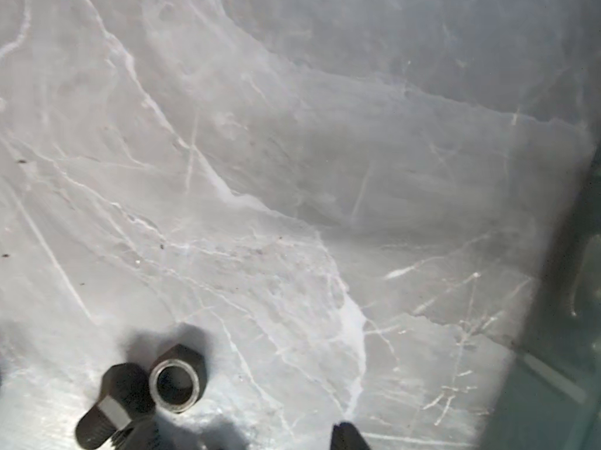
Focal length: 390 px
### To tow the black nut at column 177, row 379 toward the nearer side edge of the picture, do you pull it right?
no

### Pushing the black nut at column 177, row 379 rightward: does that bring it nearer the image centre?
yes

